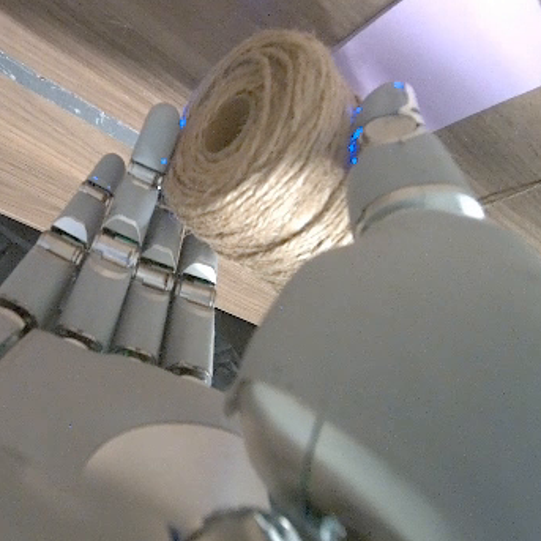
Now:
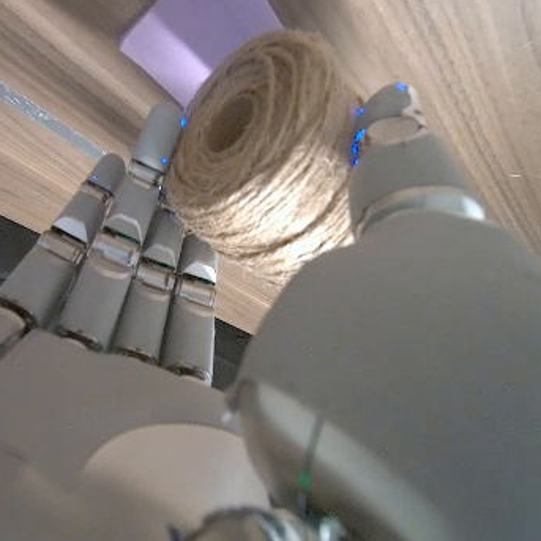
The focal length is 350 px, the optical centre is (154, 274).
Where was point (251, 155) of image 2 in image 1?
moved
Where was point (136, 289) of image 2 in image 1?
moved
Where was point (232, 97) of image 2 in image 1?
moved
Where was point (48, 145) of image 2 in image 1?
hidden
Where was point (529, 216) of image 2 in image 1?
out of view
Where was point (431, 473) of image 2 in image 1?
on the gripper
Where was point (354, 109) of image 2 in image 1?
moved
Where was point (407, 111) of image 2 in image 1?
moved
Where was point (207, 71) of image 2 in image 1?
hidden
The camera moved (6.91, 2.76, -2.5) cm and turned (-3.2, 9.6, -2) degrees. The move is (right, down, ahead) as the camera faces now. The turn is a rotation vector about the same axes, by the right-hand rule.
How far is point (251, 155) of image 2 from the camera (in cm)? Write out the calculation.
Match in image 1: it moved, so can't triangulate
Depth ≈ 9.8 cm
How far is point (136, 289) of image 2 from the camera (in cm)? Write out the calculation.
Match in image 1: it moved, so can't triangulate
Depth ≈ 11.9 cm
